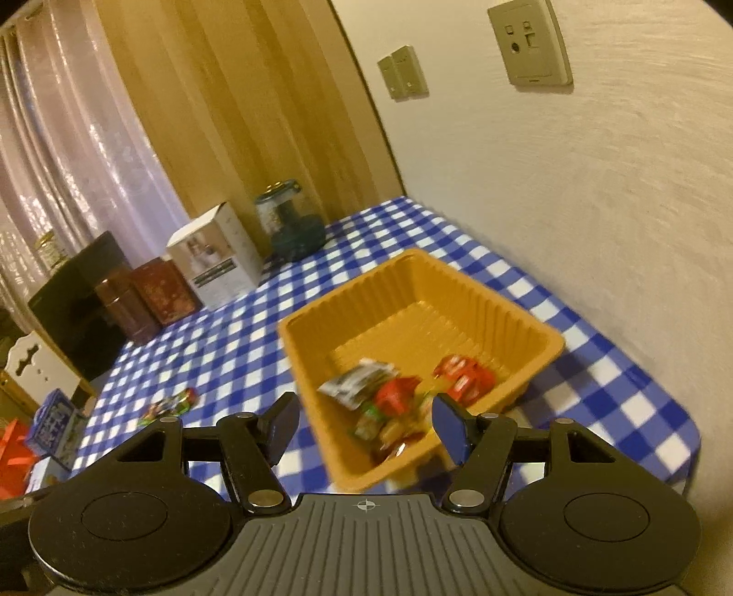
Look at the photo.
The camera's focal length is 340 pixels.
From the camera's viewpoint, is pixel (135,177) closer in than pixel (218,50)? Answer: nope
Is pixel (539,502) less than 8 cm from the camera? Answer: yep
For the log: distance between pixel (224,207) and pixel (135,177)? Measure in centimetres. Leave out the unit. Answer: 108.0
